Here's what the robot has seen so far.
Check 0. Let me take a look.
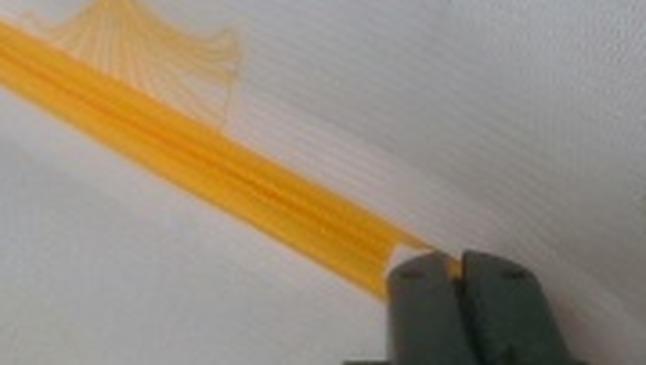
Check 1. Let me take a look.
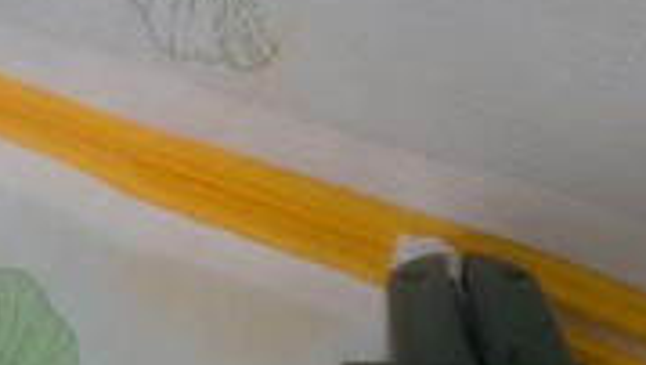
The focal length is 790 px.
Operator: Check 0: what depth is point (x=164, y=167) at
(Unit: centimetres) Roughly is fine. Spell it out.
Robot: fifteen centimetres
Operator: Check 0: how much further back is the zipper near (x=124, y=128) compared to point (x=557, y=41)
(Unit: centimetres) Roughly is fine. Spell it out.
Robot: four centimetres
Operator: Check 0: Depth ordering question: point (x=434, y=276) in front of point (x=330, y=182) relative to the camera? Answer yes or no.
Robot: yes
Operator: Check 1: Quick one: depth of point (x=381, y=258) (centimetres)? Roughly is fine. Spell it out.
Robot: twelve centimetres
